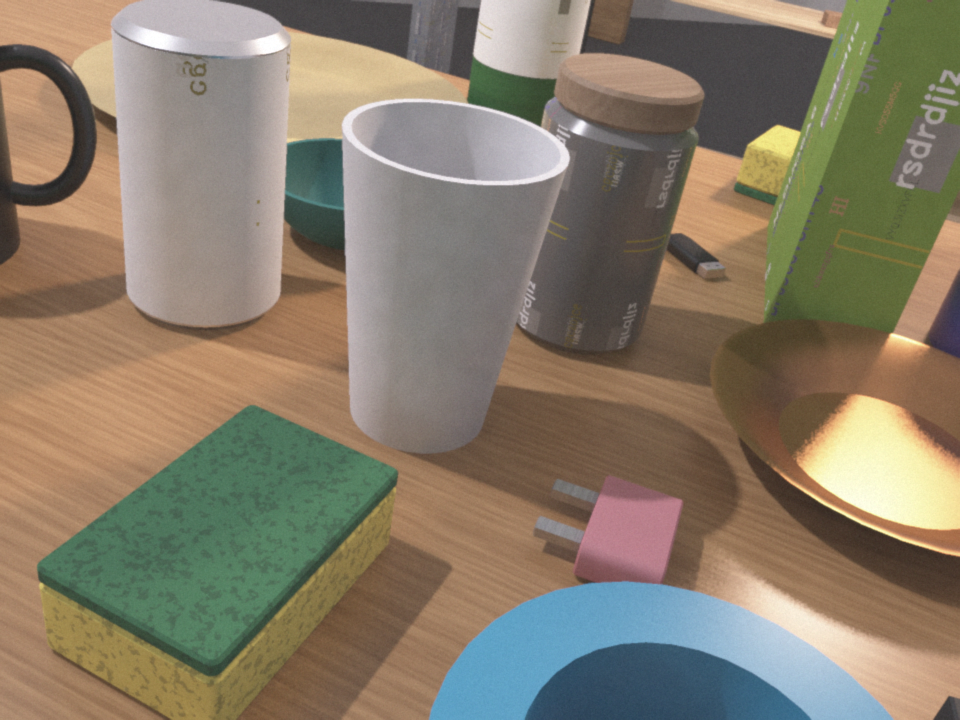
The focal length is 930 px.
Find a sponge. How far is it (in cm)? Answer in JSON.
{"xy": [218, 565], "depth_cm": 24.6}
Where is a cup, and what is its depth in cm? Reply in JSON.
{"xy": [438, 260], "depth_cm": 29.6}
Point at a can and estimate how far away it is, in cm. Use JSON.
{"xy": [201, 158], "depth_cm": 35.0}
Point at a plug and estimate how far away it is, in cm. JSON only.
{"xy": [694, 256], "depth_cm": 51.8}
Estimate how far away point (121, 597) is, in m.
0.233
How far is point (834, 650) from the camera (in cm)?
29.9
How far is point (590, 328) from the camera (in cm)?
41.3
